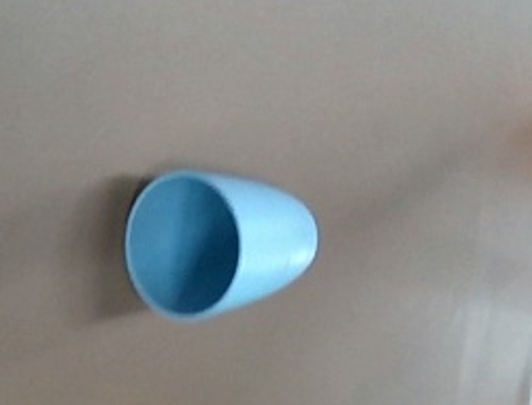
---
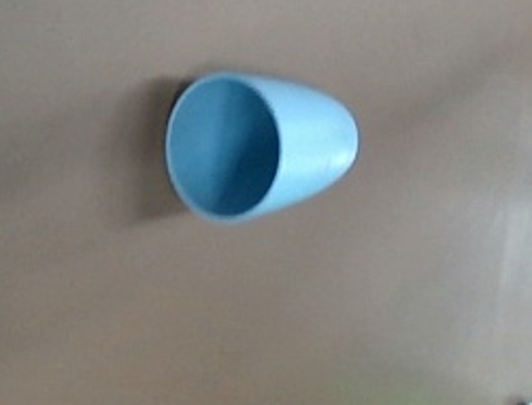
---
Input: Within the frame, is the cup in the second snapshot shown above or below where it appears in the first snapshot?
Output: above
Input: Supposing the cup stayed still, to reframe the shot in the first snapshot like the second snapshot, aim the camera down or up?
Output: down
